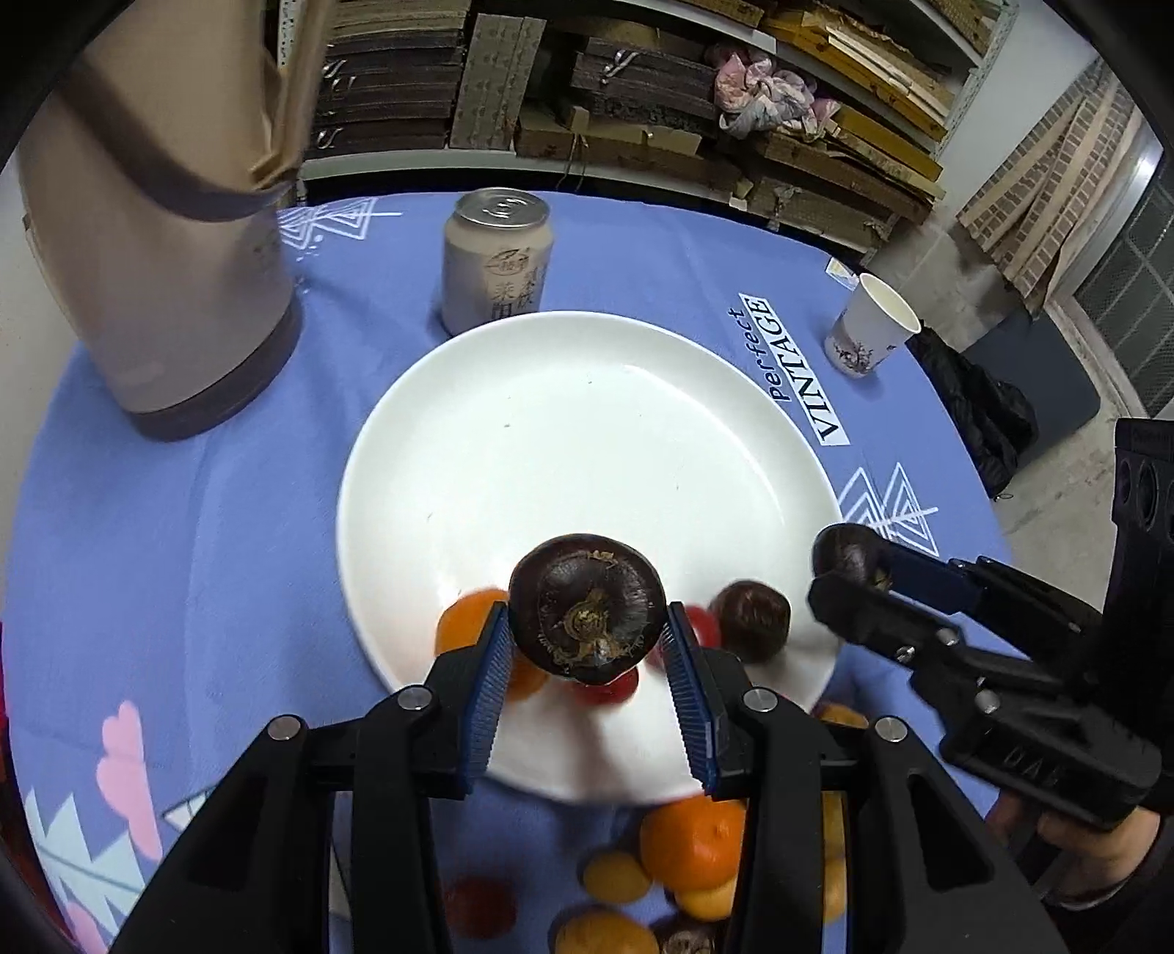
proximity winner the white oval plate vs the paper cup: The white oval plate.
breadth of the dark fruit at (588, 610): 40 mm.
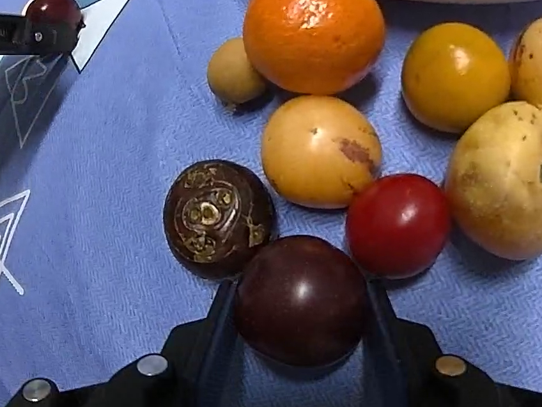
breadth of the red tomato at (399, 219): 31 mm.
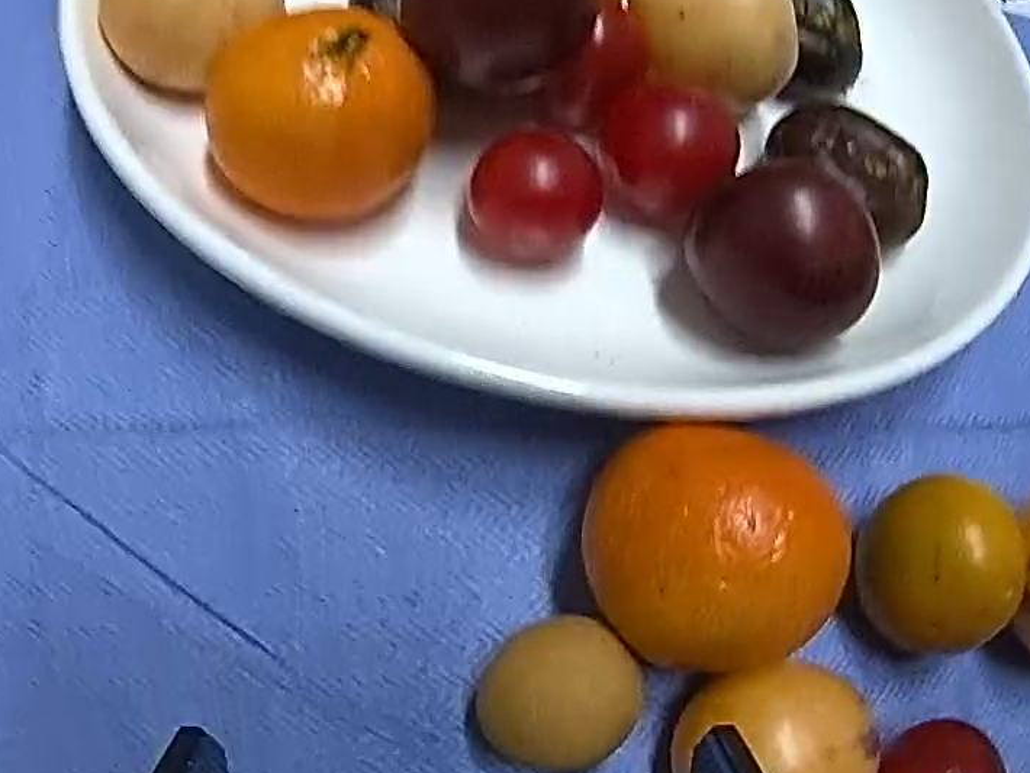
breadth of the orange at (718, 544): 46 mm.
